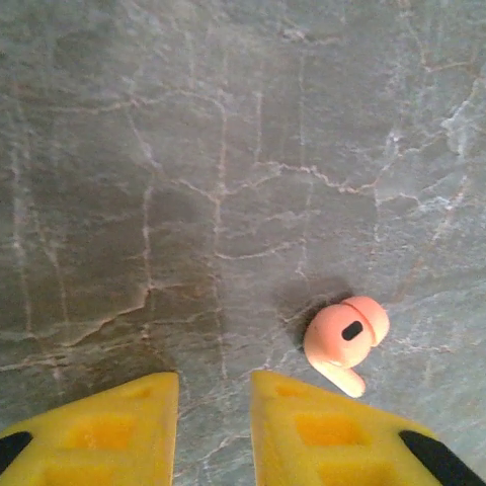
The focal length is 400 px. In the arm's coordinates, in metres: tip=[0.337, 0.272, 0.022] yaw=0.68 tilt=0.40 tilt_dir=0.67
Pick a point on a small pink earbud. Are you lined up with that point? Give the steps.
Small pink earbud: at (345, 329)
Spot straight below the gripper: (206, 377)
Error right in the picture ≈ 0.034 m
Error up in the picture ≈ 0.010 m
Picture right, in the arm's axes = (cos(yaw), sin(yaw)) = (cos(0.68), sin(0.68)) = (0.778, 0.629)
Picture up, in the arm's axes = (-sin(yaw), cos(yaw)) = (-0.629, 0.778)
Move = error right * picture right + error up * picture up = 0.034 * (0.778, 0.629) + 0.010 * (-0.629, 0.778) = (0.020, 0.029) m
Goal = tip + move = (0.337, 0.272) + (0.020, 0.029) = (0.357, 0.301) m
Distance to move = sqrt(0.020^2 + 0.029^2) = 0.035 m
Lined up (within 0.02 m)? 0.035 >= 0.02, so no
